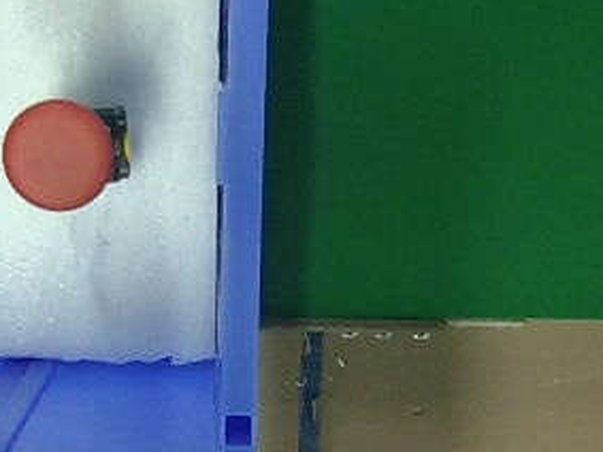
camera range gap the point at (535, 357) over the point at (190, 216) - 6.7 cm
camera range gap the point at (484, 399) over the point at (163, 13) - 8.0 cm
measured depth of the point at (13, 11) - 38.3 cm
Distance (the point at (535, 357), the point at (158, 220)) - 18.9 cm
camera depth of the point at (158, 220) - 39.9 cm
